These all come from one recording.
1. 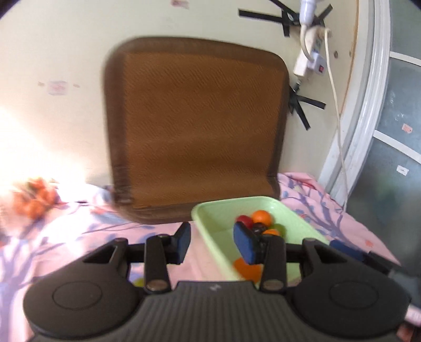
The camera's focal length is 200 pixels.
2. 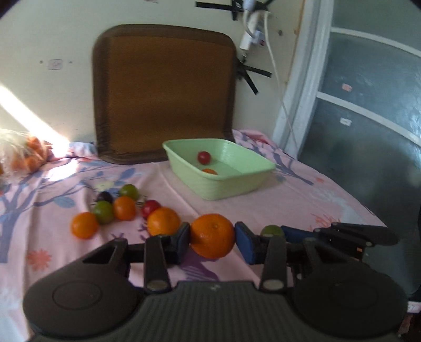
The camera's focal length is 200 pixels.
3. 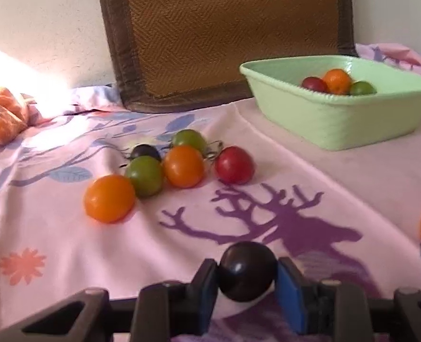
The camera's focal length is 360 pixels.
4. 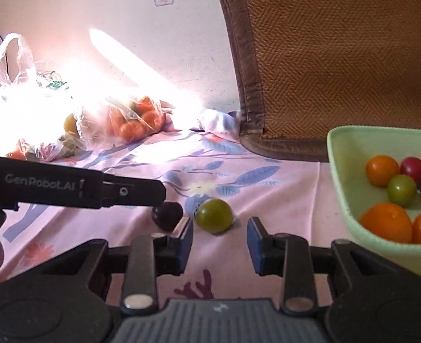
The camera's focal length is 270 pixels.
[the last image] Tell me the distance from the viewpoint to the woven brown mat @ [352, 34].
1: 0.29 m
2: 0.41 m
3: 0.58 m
1
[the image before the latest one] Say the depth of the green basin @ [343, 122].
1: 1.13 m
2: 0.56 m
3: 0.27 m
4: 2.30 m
3
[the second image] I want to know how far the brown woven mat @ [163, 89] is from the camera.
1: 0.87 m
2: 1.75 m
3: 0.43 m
3
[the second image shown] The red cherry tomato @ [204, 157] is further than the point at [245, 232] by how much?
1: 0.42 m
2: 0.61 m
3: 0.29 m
3
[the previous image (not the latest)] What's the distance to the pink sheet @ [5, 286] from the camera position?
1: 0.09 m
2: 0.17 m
2
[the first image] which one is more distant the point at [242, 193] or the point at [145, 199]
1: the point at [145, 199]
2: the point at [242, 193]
2
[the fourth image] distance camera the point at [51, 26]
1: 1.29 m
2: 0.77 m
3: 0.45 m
3
